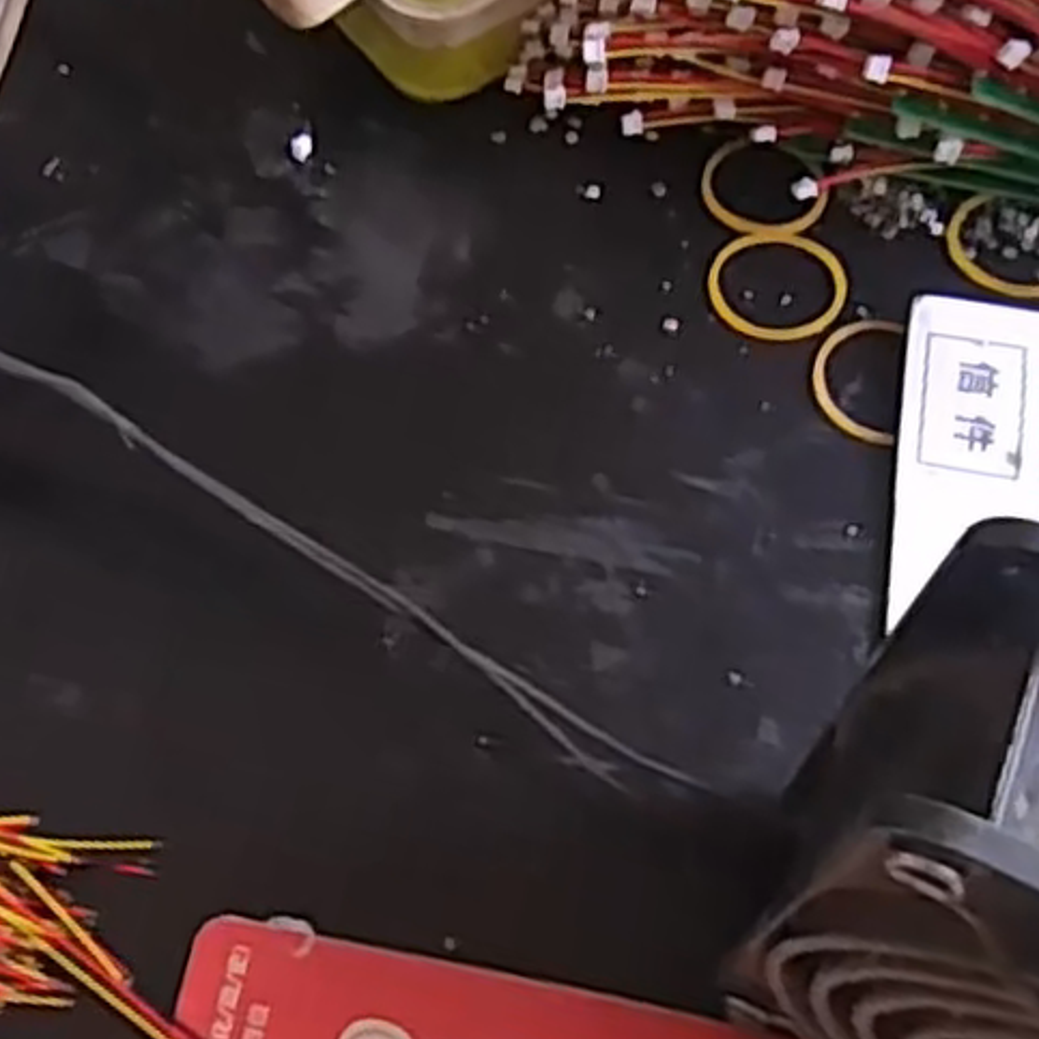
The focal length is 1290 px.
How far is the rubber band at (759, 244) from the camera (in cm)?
29.7
